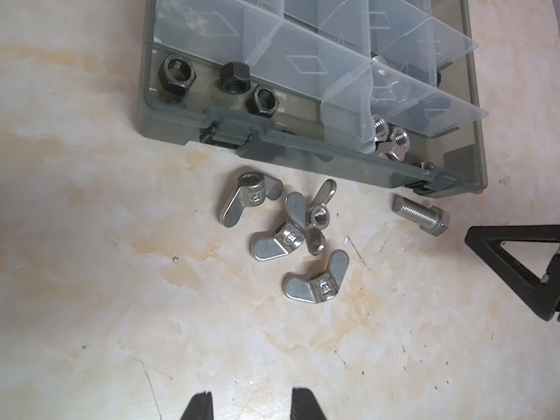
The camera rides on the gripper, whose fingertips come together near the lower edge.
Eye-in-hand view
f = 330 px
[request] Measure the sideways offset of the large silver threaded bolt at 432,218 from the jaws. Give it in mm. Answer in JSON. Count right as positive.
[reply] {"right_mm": 170}
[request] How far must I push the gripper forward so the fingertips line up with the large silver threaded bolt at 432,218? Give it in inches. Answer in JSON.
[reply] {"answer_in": 8.2}
